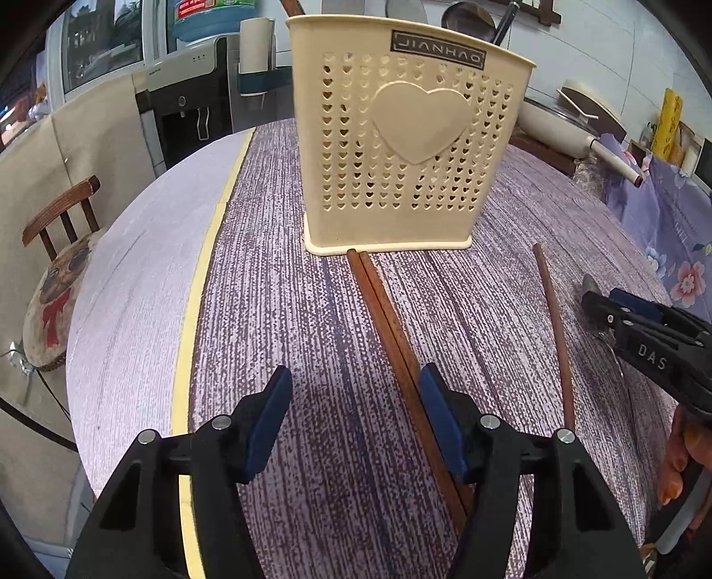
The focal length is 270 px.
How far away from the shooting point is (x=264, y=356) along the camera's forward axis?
0.14 m

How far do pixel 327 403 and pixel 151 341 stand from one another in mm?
119

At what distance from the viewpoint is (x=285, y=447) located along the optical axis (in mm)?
108

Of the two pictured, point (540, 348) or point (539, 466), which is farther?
point (540, 348)

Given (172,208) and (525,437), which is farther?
(172,208)

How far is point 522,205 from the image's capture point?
0.27 m

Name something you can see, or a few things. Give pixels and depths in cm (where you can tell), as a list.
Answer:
- cream perforated utensil holder [414,147]: 13.4 cm
- single brown chopstick [553,320]: 16.0 cm
- yellow band [195,290]
- wooden chair [65,273]

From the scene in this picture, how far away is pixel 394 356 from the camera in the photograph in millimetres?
140

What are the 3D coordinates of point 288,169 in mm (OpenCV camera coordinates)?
(-79, -149, 282)

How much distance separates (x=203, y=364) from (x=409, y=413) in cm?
11.2

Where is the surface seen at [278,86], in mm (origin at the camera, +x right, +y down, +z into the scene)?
(-216, -587, 561)

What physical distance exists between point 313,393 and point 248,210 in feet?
0.58

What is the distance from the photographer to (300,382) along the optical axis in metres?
0.13

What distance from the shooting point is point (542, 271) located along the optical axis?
0.19 m

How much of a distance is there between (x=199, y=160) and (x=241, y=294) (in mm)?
296

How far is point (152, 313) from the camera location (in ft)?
0.49

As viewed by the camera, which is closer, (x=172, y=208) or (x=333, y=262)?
(x=333, y=262)

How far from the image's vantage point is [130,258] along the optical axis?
0.18 meters
